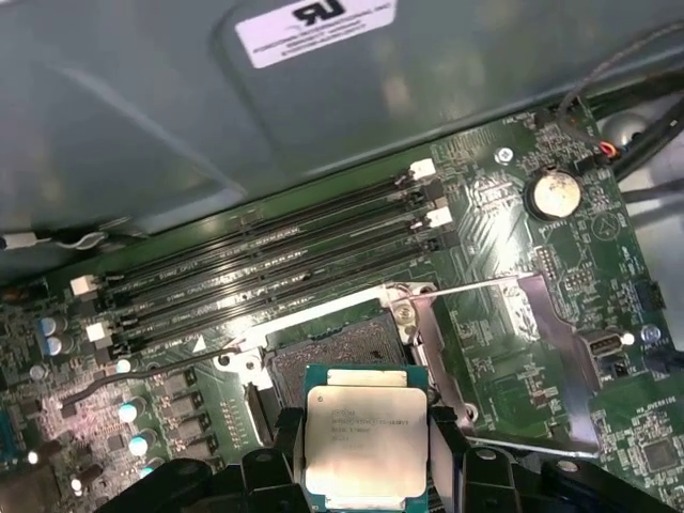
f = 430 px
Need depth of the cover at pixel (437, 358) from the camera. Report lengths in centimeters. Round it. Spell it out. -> Eighteen centimetres.
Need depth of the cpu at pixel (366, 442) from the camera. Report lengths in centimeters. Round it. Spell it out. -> Fifteen centimetres.
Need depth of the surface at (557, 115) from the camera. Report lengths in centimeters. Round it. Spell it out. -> Seventeen centimetres.
